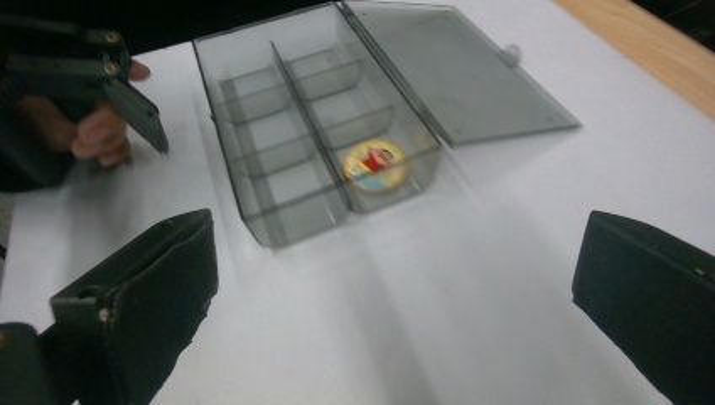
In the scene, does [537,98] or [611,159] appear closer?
[611,159]

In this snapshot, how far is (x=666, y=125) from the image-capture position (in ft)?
0.903

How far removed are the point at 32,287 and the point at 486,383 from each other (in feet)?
0.917

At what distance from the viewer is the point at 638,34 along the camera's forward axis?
0.362 m

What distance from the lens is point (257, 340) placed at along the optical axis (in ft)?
0.680

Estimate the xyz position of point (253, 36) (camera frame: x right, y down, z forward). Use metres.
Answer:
(-0.088, -0.142, 0.313)

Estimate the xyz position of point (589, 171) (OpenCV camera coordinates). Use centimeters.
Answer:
(16.4, -2.2, 25.7)

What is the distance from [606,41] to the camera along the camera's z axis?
1.098 ft

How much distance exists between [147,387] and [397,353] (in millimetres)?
156

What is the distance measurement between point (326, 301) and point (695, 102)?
0.342 meters

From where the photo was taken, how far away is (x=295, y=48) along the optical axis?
333mm

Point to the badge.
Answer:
(376, 162)

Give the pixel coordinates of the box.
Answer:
[252,147]

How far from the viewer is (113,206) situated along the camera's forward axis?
0.262 m

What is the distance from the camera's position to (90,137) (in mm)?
215

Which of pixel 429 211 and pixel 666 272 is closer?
pixel 666 272

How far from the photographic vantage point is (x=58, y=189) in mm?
273

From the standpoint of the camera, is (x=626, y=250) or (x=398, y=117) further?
(x=398, y=117)

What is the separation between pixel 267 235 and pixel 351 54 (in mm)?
190
